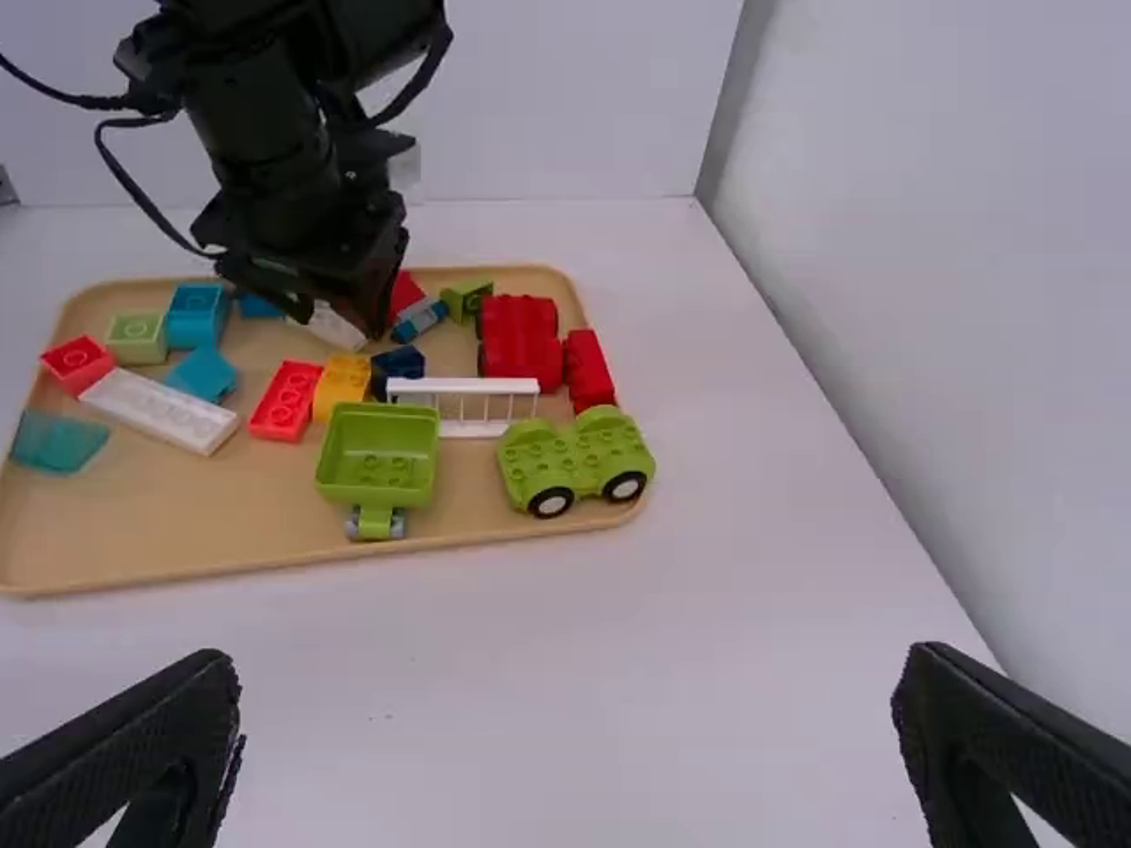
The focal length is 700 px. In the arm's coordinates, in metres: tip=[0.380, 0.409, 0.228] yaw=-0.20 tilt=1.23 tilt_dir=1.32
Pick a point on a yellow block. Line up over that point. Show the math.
Yellow block: pixel (343, 384)
Going straight down, the gripper lands: below the image
Error right in the image ≈ -0.122 m
Error up in the image ≈ 0.302 m
Image right, in the arm's axes = (cos(yaw), sin(yaw)) = (cos(-0.20), sin(-0.20)) = (0.980, -0.199)
Image up, in the arm's axes = (-sin(yaw), cos(yaw)) = (0.199, 0.980)
Move = error right · image right + error up · image up = -0.122 · (0.980, -0.199) + 0.302 · (0.199, 0.980) = (-0.059, 0.320) m
Goal = tip + move = (0.380, 0.409) + (-0.059, 0.320) = (0.321, 0.729) m
Length of the move = √((-0.059)² + 0.320²) = 0.325 m
Lined up already (within 0.02 m)? 0.325 ≥ 0.02, so no
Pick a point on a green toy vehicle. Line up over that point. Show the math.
Green toy vehicle: pixel (552, 467)
Going straight down, the gripper lands: below the image
Error right in the image ≈ 0.018 m
Error up in the image ≈ 0.245 m
Image right, in the arm's axes = (cos(yaw), sin(yaw)) = (cos(-0.20), sin(-0.20)) = (0.980, -0.199)
Image up, in the arm's axes = (-sin(yaw), cos(yaw)) = (0.199, 0.980)
Move = error right · image right + error up · image up = 0.018 · (0.980, -0.199) + 0.245 · (0.199, 0.980) = (0.066, 0.237) m
Goal = tip + move = (0.380, 0.409) + (0.066, 0.237) = (0.446, 0.646) m
Length of the move = √(0.066² + 0.237²) = 0.246 m
Lined up already (within 0.02 m)? 0.246 ≥ 0.02, so no
